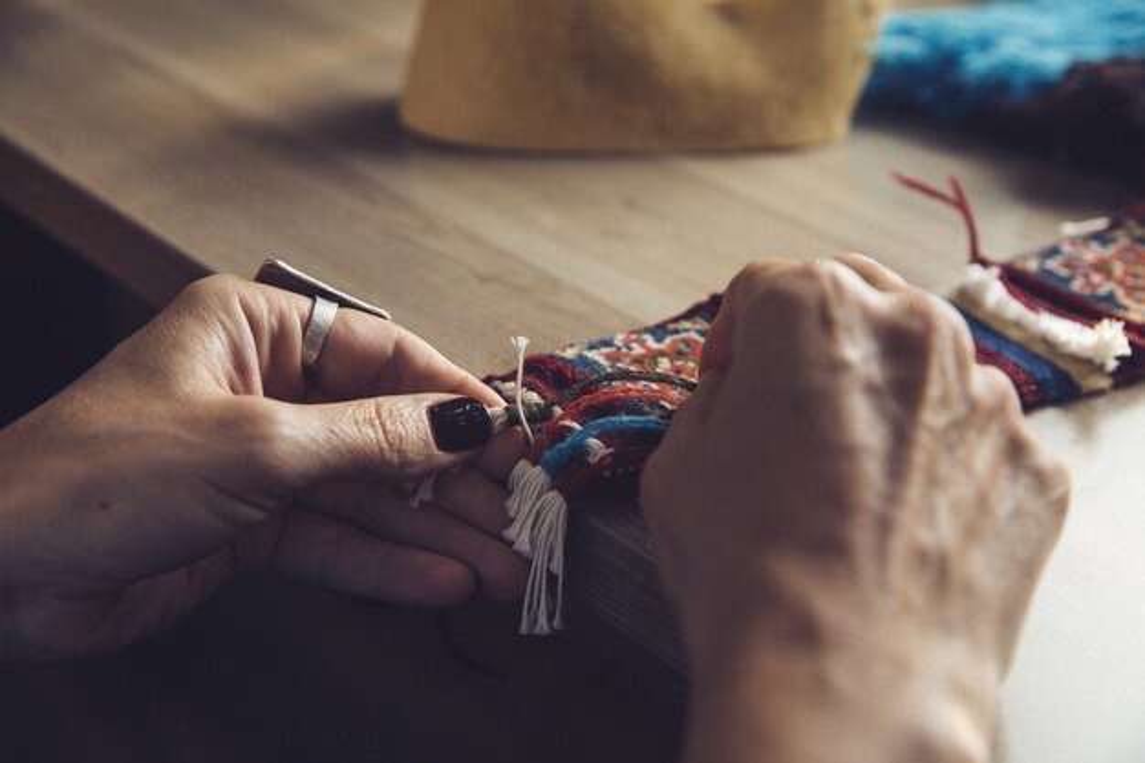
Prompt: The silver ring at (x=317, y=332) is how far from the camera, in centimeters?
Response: 44.3

